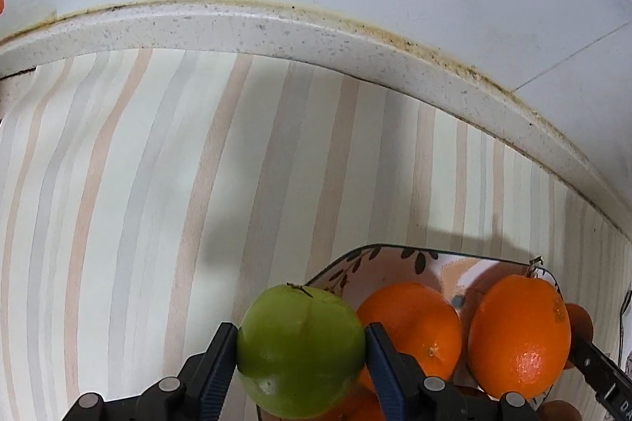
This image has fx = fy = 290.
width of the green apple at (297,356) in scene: 49 mm
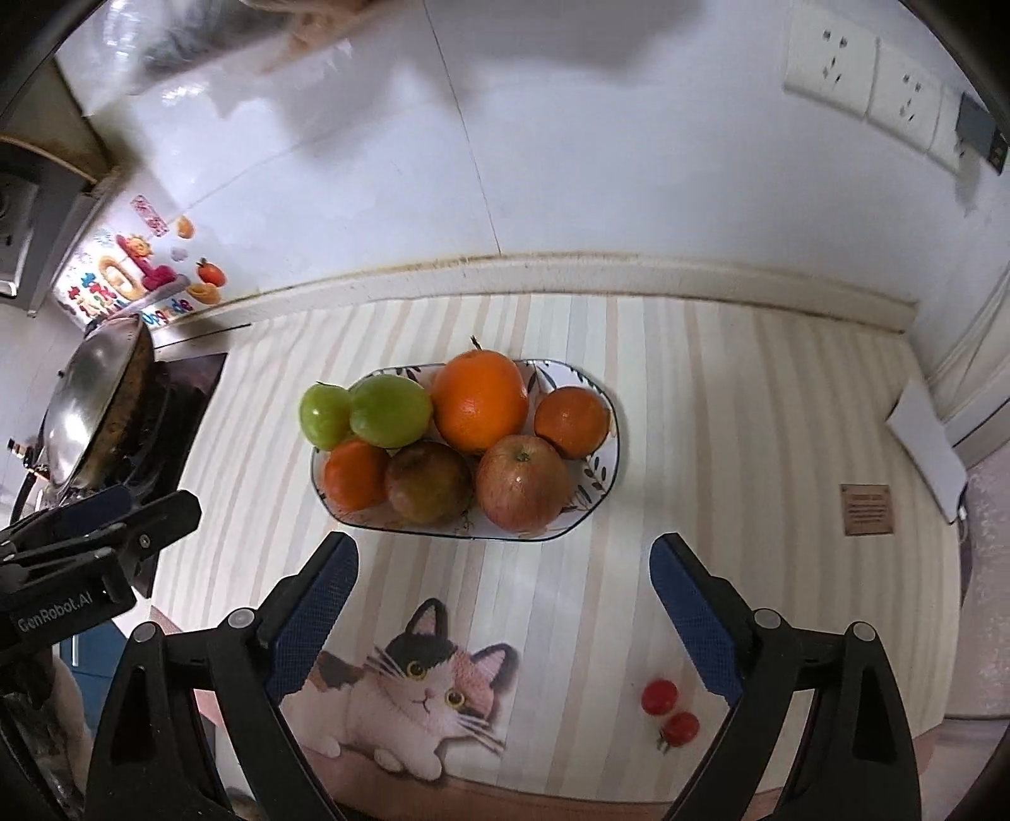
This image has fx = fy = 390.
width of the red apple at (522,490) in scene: 65 mm
